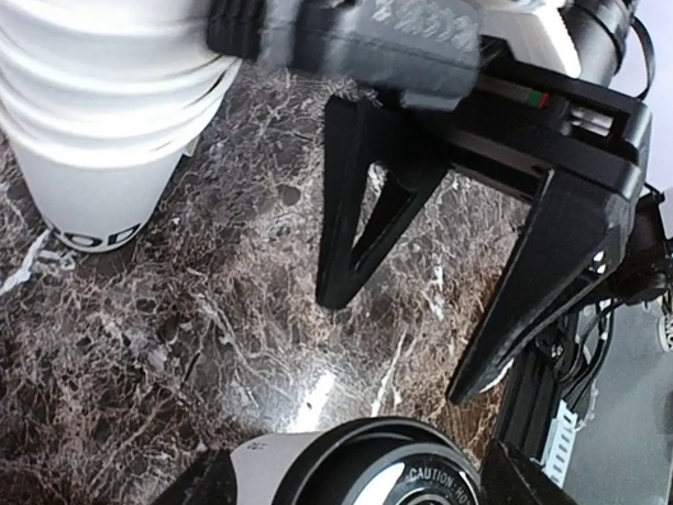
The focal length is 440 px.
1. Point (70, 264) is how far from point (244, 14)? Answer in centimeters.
Roughly 18.7 centimeters.
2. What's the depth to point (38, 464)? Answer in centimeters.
Roughly 16.1 centimeters.
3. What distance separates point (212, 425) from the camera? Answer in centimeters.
Roughly 21.5 centimeters.
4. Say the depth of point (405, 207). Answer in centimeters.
Roughly 17.8 centimeters.
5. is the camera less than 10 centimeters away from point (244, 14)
Yes.
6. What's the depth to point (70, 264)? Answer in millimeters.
Roughly 199 millimeters.
